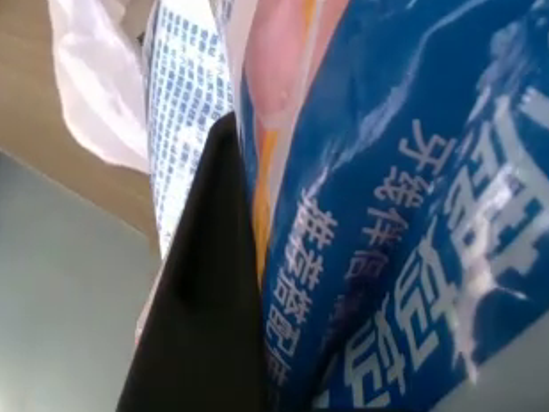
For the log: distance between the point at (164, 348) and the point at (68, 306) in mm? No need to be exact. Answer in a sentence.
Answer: The straight-line distance between the point at (164, 348) and the point at (68, 306) is 1716mm.
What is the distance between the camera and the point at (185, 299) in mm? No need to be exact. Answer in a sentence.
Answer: The distance from the camera to the point at (185, 299) comes out to 82mm.
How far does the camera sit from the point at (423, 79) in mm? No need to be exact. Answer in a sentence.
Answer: The point at (423, 79) appears at a camera distance of 54mm.
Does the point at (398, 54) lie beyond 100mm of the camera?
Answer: No.
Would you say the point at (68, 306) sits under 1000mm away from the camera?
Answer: No.
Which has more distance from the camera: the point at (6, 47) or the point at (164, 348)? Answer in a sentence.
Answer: Between the point at (164, 348) and the point at (6, 47), the object deeper in the scene is the point at (6, 47).
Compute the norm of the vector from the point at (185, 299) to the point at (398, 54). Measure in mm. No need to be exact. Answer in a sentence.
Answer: Measured in 3D, the distance from the point at (185, 299) to the point at (398, 54) is 46mm.
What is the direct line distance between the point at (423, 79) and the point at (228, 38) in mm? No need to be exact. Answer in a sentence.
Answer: Taking depth into account, the point at (423, 79) and the point at (228, 38) are 43mm apart.
